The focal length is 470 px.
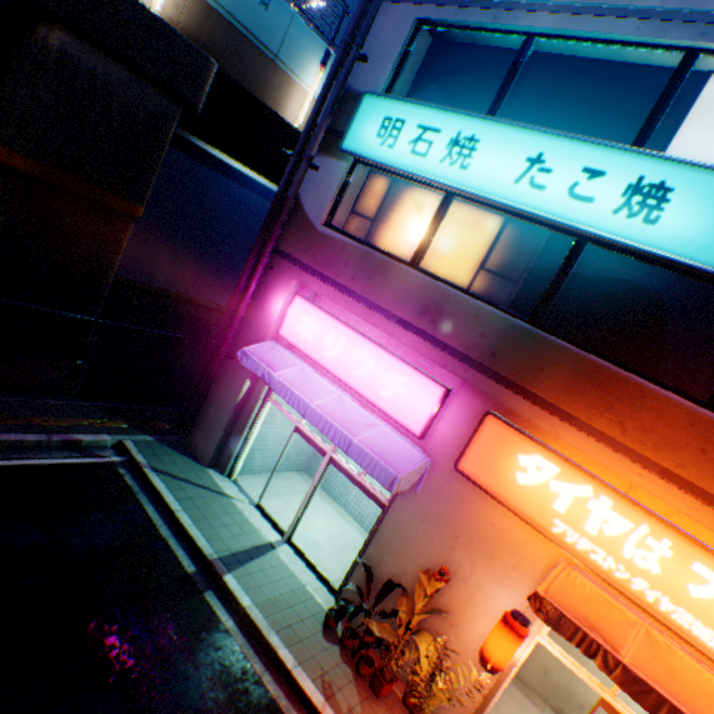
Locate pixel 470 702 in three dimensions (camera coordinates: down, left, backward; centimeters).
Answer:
(589, -192, -779)

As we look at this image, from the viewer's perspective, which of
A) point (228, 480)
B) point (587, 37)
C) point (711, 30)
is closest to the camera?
point (711, 30)

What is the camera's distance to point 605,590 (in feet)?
22.9

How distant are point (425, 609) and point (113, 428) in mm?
8588

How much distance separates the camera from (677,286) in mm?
7347

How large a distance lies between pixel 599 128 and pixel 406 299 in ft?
14.5

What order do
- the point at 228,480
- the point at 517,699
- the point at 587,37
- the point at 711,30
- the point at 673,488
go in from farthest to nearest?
the point at 228,480
the point at 517,699
the point at 587,37
the point at 711,30
the point at 673,488

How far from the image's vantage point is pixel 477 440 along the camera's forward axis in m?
8.23

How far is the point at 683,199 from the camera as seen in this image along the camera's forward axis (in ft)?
22.4

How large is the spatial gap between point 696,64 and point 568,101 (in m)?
1.91

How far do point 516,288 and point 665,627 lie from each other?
5691 millimetres

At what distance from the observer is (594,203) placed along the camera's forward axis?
752 cm

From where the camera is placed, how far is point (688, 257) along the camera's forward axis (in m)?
6.69

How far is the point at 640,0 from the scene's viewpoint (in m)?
7.69

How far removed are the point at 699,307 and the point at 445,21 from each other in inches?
290

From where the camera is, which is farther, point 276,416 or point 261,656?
point 276,416

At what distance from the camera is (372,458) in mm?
8634

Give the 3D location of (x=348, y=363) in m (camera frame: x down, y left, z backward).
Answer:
(0.16, 0.18, -10.10)

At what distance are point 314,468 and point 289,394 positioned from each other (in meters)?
5.08

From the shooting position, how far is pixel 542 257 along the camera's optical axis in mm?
8623

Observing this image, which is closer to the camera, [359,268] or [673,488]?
[673,488]

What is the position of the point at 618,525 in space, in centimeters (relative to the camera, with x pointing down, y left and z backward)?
(247, -382, -682)

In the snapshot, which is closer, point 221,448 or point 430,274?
point 430,274
